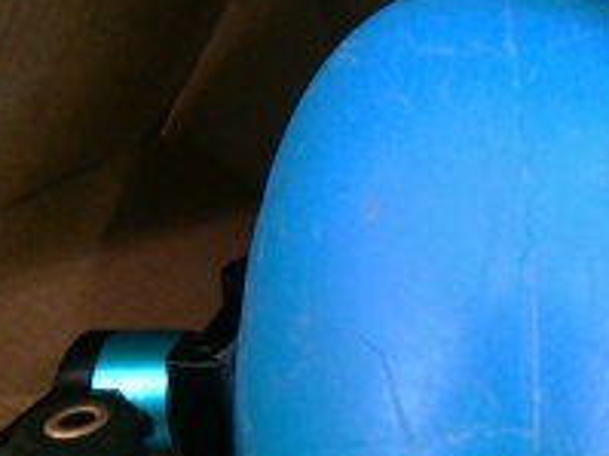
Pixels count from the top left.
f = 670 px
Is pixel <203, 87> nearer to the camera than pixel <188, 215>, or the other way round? Pixel <188, 215>
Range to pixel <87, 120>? 5.8 inches
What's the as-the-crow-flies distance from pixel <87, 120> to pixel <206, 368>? 3.2 inches
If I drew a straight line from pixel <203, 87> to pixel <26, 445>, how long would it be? 6.1 inches
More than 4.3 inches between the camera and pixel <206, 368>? No
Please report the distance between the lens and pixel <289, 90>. 8.2 inches
